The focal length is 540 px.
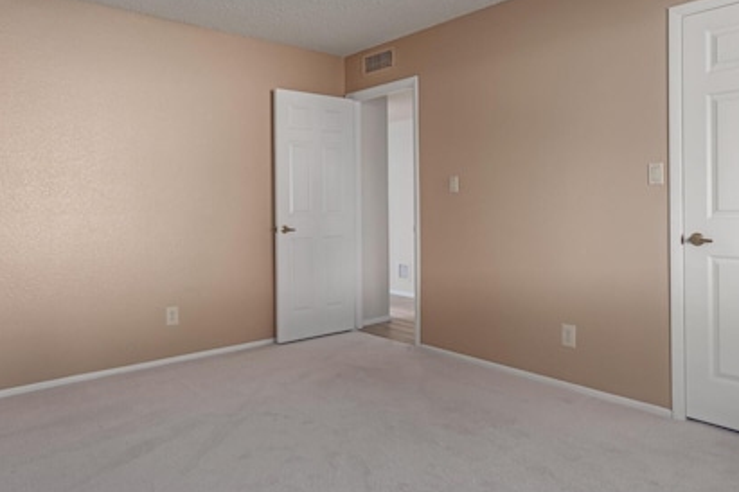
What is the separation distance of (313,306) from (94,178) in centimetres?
202

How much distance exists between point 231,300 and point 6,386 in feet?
5.04

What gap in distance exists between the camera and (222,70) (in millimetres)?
4110

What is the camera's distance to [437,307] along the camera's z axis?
13.8 ft

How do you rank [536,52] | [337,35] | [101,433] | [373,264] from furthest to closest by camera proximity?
1. [373,264]
2. [337,35]
3. [536,52]
4. [101,433]

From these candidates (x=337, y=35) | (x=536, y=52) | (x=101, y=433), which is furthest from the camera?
(x=337, y=35)

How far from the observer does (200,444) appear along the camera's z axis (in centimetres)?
261

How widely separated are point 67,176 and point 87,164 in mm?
147

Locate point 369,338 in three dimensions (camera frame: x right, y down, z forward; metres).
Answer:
(-0.01, 0.77, 4.70)

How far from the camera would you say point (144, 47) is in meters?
3.70

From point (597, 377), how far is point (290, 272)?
7.90ft

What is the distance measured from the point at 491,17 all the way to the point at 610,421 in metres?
2.62

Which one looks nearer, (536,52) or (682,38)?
(682,38)

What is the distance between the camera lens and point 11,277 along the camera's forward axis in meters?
3.26

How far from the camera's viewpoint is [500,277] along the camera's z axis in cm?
374

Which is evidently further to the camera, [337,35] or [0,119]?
[337,35]

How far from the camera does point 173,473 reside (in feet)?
7.67

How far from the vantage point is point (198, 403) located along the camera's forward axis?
10.3 feet

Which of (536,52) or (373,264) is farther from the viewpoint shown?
(373,264)

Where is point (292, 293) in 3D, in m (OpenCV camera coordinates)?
(-0.65, 0.38, 4.54)

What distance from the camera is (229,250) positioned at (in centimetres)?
425

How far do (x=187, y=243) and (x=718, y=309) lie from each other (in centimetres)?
334

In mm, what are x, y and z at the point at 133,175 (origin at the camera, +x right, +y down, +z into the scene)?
(-1639, -499, 3709)
